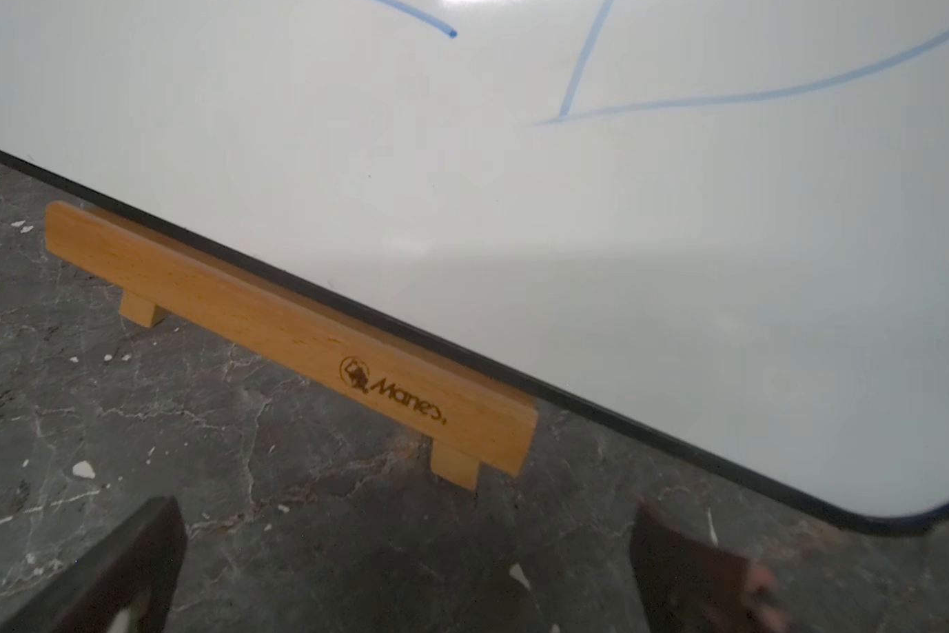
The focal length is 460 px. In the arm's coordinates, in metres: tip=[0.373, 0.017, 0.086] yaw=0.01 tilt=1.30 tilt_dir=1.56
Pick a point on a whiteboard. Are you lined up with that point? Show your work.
Whiteboard: at (665, 114)
Where the gripper would land if lowered vertically: (395, 619)
Gap right in the picture ≈ 0.057 m
Gap up in the picture ≈ 0.072 m
Picture right, in the arm's axes = (cos(yaw), sin(yaw)) = (cos(0.01), sin(0.01)) = (1.000, 0.010)
Picture up, in the arm's axes = (-sin(yaw), cos(yaw)) = (-0.010, 1.000)
Move = gap right × picture right + gap up × picture up = 0.057 × (1.000, 0.010) + 0.072 × (-0.010, 1.000) = (0.056, 0.073) m
New position = tip + move = (0.373, 0.017) + (0.056, 0.073) = (0.429, 0.090) m
Length of the move = √(0.056² + 0.073²) = 0.092 m
Lined up (within 0.02 m)? 0.092 ≥ 0.02, so no
